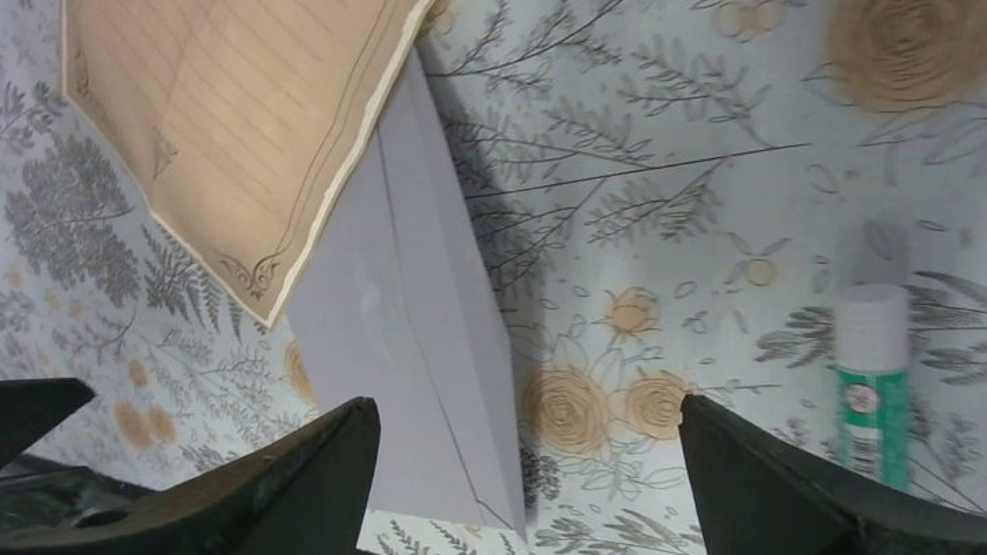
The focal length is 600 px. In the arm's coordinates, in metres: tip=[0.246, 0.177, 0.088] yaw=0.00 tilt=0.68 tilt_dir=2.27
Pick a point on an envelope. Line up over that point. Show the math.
Envelope: at (395, 319)
Spot straight below the gripper: (638, 311)
Offset right in the picture ≈ -0.115 m
Offset up in the picture ≈ -0.021 m
Picture right, in the arm's axes = (cos(yaw), sin(yaw)) = (cos(0.00), sin(0.00)) = (1.000, 0.000)
Picture up, in the arm's axes = (-sin(yaw), cos(yaw)) = (0.000, 1.000)
Move = offset right × picture right + offset up × picture up = -0.115 × (1.000, 0.000) + (-0.021) × (0.000, 1.000) = (-0.115, -0.021) m
Target = tip + move = (0.246, 0.177) + (-0.115, -0.021) = (0.131, 0.156) m
Length of the move = √((-0.115)² + (-0.021)²) = 0.117 m
Already lined up (within 0.02 m)? 0.117 ≥ 0.02, so no
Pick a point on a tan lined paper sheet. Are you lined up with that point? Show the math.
Tan lined paper sheet: at (228, 89)
Spot straight below the gripper: (638, 311)
Offset right in the picture ≈ -0.187 m
Offset up in the picture ≈ 0.080 m
Picture right, in the arm's axes = (cos(yaw), sin(yaw)) = (cos(0.00), sin(0.00)) = (1.000, 0.000)
Picture up, in the arm's axes = (-sin(yaw), cos(yaw)) = (0.000, 1.000)
Move = offset right × picture right + offset up × picture up = -0.187 × (1.000, 0.000) + 0.080 × (0.000, 1.000) = (-0.187, 0.080) m
Target = tip + move = (0.246, 0.177) + (-0.187, 0.080) = (0.059, 0.257) m
Length of the move = √((-0.187)² + 0.080²) = 0.203 m
Lined up (within 0.02 m)? 0.203 ≥ 0.02, so no
